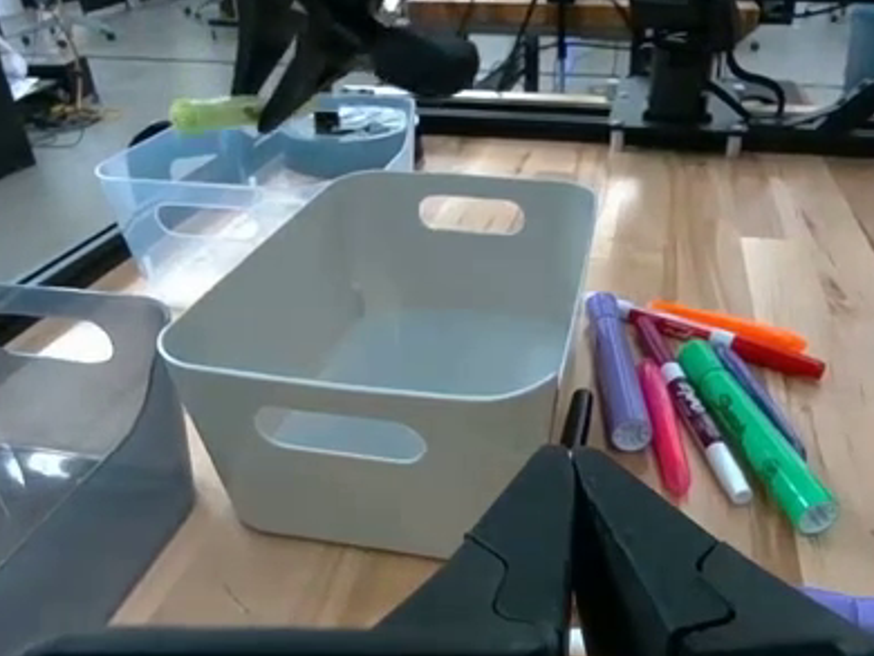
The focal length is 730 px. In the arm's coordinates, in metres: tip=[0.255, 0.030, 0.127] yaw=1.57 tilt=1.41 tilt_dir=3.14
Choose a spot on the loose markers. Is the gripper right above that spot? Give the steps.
Loose markers: at (711, 388)
Where the gripper would land: below the picture
Error right in the picture ~ 0.087 m
Error up in the picture ~ 0.221 m
Picture right, in the arm's axes = (cos(yaw), sin(yaw)) = (cos(1.57), sin(1.57)) = (0.001, 1.000)
Picture up, in the arm's axes = (-sin(yaw), cos(yaw)) = (-1.000, 0.001)
Move = error right * picture right + error up * picture up = 0.087 * (0.001, 1.000) + 0.221 * (-1.000, 0.001) = (-0.221, 0.087) m
Target = tip + move = (0.255, 0.030) + (-0.221, 0.087) = (0.034, 0.117) m
Length of the move = sqrt((-0.221)**2 + 0.087**2) = 0.238 m
Lined up (within 0.02 m)? 0.238 >= 0.02, so no
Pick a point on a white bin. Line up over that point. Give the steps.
White bin: at (388, 319)
Where the gripper would land: below the picture
Error right in the picture ~ -0.087 m
Error up in the picture ~ 0.310 m
Picture right, in the arm's axes = (cos(yaw), sin(yaw)) = (cos(1.57), sin(1.57)) = (0.001, 1.000)
Picture up, in the arm's axes = (-sin(yaw), cos(yaw)) = (-1.000, 0.001)
Move = error right * picture right + error up * picture up = -0.087 * (0.001, 1.000) + 0.310 * (-1.000, 0.001) = (-0.310, -0.087) m
Target = tip + move = (0.255, 0.030) + (-0.310, -0.087) = (-0.055, -0.057) m
Length of the move = sqrt((-0.310)**2 + (-0.087)**2) = 0.322 m
Lined up before moving (within 0.02 m)? 0.322 >= 0.02, so no
